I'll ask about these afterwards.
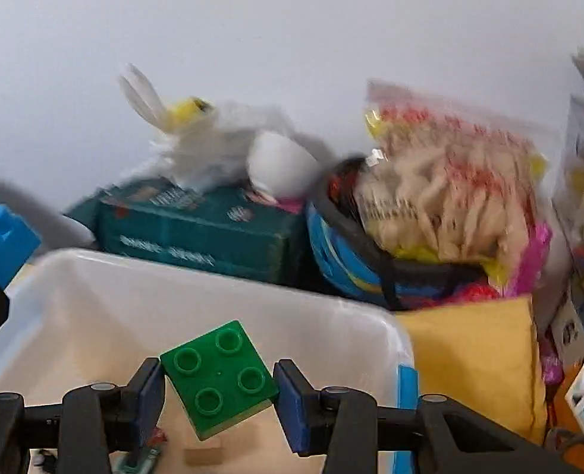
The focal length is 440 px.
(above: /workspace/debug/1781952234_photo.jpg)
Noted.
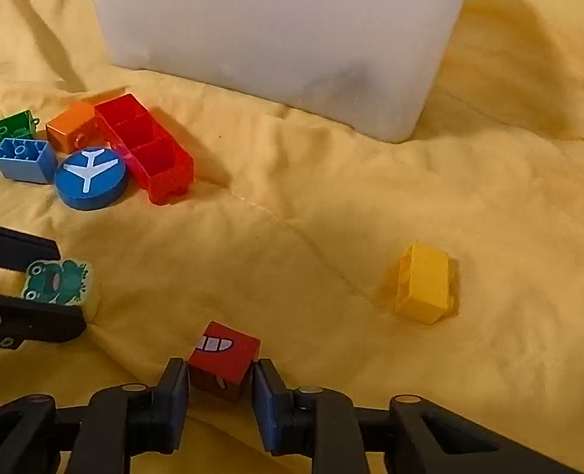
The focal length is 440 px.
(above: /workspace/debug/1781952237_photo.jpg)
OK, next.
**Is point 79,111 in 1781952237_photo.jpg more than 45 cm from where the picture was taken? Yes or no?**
no

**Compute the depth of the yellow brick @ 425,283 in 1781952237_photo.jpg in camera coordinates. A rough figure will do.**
about 19 cm

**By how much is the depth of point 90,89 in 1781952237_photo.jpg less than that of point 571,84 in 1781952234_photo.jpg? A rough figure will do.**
22 cm

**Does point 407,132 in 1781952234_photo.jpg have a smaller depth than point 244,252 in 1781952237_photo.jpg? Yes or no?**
no

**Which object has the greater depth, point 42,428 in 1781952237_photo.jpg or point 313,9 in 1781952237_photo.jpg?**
point 313,9 in 1781952237_photo.jpg

